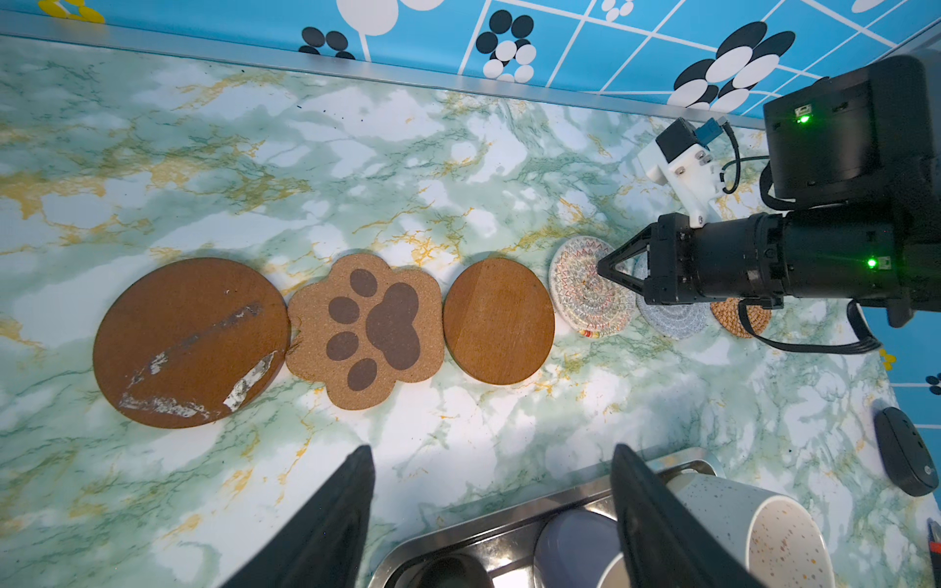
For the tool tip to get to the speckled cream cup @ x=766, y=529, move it 244 mm to the right, 227 mm down and 100 mm forward.
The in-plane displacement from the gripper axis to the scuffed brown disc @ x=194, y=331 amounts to 208 mm to the left and 51 mm down.
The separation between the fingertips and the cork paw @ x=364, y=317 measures 208 mm.
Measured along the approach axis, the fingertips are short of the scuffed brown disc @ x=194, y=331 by 130 mm.
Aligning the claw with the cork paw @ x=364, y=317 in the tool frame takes 102 mm to the left and 65 mm down.
